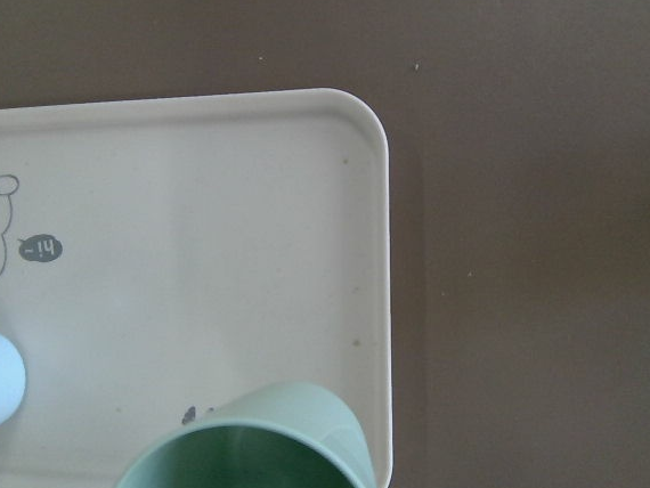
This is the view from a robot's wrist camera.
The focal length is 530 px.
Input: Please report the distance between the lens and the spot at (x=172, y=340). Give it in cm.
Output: About 29.3 centimetres
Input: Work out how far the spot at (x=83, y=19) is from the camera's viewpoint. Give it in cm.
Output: About 30.5 centimetres
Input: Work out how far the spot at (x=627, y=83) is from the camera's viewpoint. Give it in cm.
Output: About 25.2 centimetres
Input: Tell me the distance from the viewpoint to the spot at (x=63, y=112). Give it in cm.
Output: About 30.3 centimetres
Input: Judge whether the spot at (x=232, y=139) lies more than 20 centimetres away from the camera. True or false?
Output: True
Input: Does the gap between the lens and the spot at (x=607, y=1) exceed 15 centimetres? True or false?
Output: True
